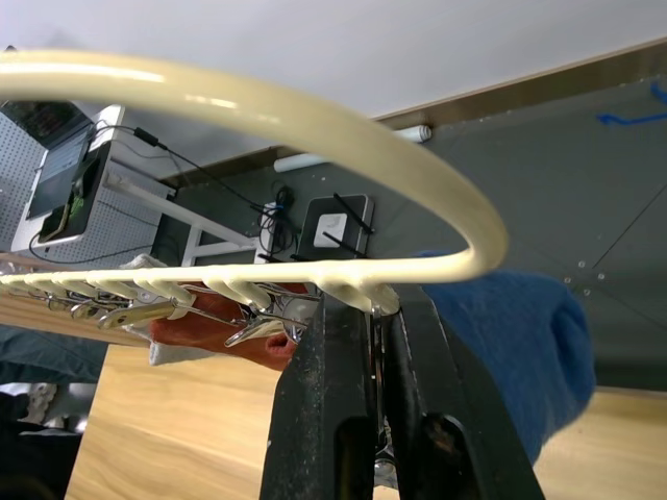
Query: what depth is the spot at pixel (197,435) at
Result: 44.6 centimeters, roughly.
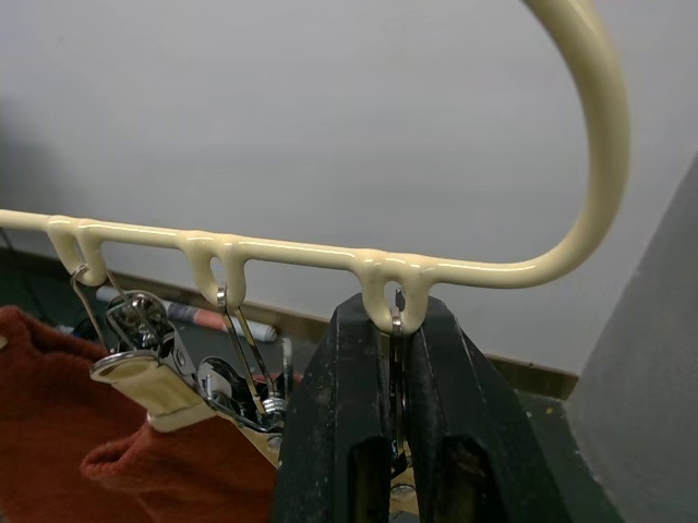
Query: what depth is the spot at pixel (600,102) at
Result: 6.4 centimeters, roughly.
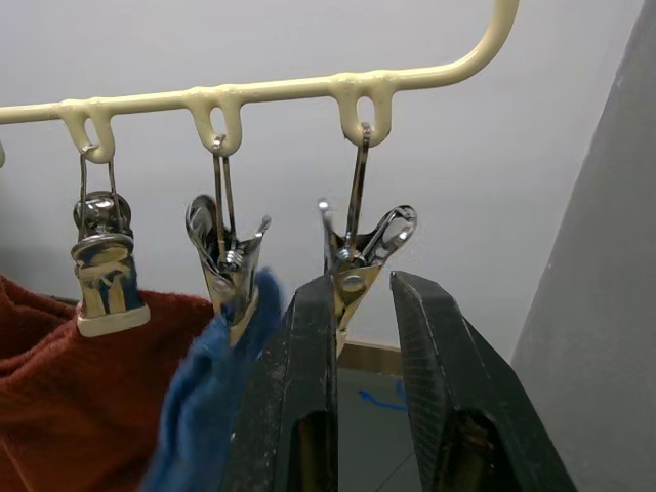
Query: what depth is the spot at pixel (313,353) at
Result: 7.1 centimeters, roughly.
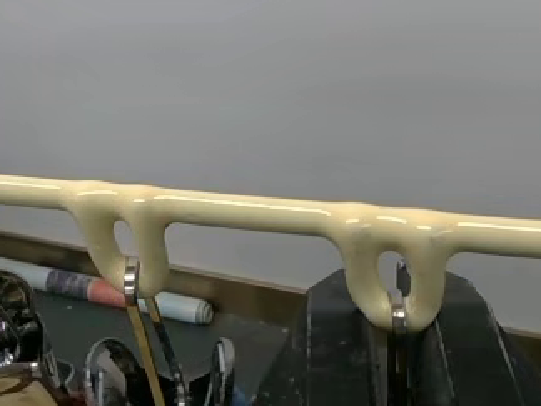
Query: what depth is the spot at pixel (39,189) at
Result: 9.4 centimeters, roughly.
